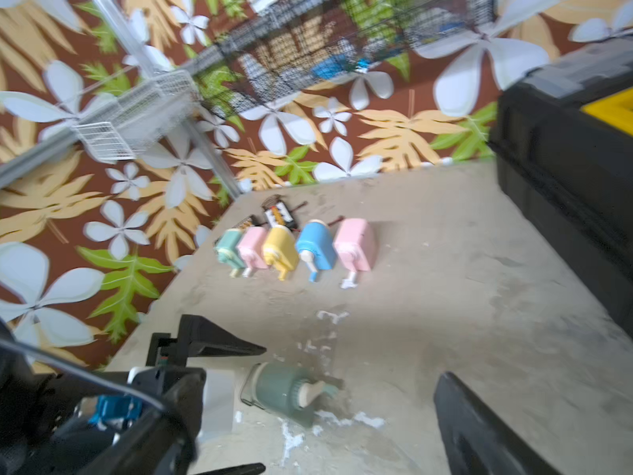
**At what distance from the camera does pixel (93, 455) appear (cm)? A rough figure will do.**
approximately 17 cm

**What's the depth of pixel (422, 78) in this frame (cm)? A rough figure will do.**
approximately 56 cm

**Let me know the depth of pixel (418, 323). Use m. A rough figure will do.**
approximately 0.41 m

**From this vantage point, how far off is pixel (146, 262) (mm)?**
approximately 785 mm

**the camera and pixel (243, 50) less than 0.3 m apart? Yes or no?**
no

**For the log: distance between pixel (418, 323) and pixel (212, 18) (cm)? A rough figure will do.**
approximately 76 cm

